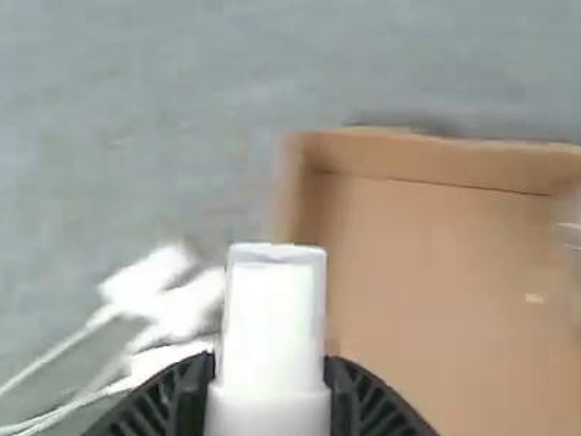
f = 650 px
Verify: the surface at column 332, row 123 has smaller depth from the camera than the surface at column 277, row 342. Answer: no
